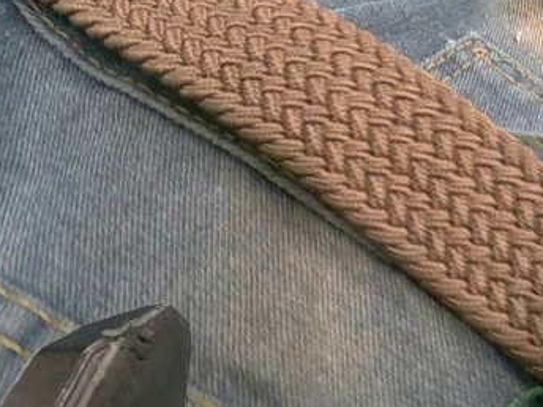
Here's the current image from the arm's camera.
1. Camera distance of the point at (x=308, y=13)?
Roughly 12.9cm.
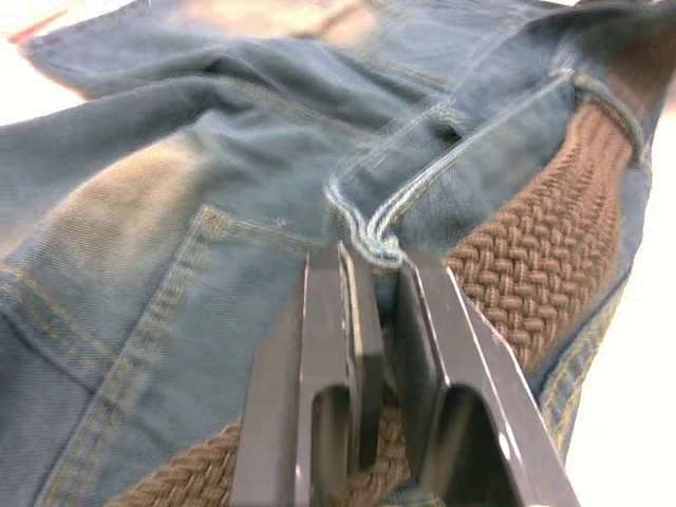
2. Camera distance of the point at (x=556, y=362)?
Roughly 11.9cm.
